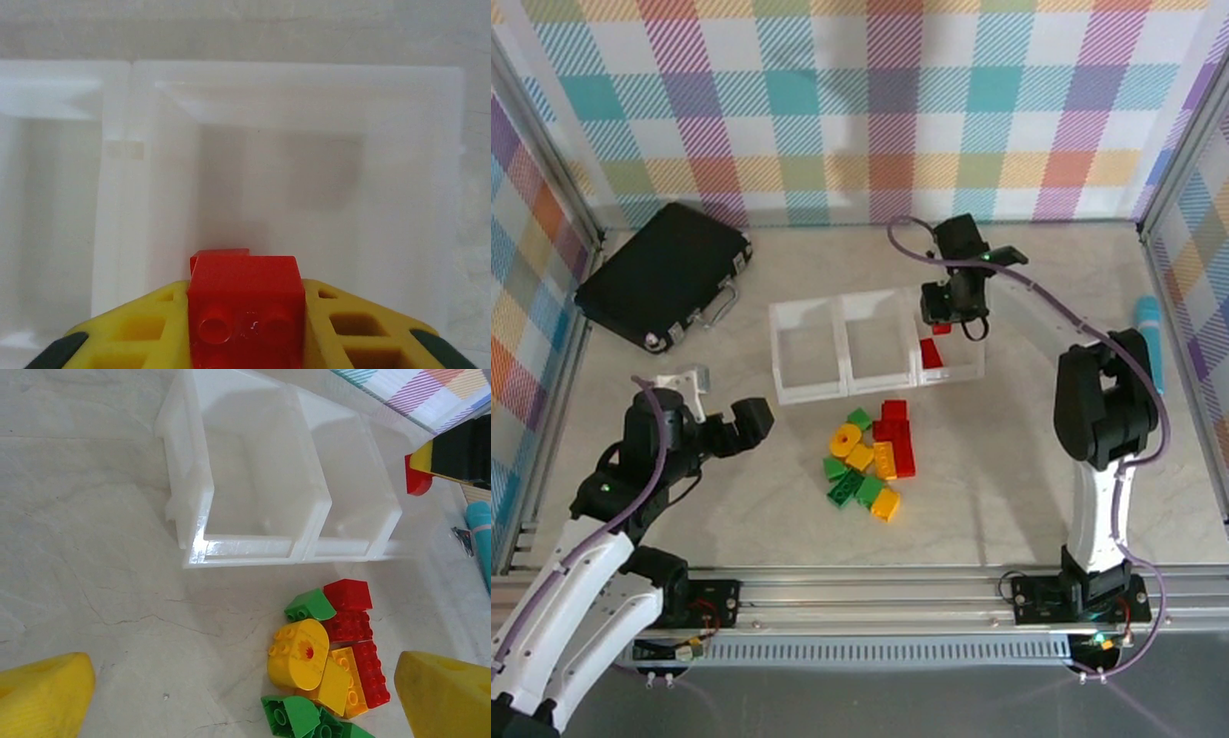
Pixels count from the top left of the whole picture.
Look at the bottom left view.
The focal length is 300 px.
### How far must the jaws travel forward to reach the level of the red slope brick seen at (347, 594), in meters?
0.200 m in the pointing direction.

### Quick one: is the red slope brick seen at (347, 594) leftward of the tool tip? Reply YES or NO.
NO.

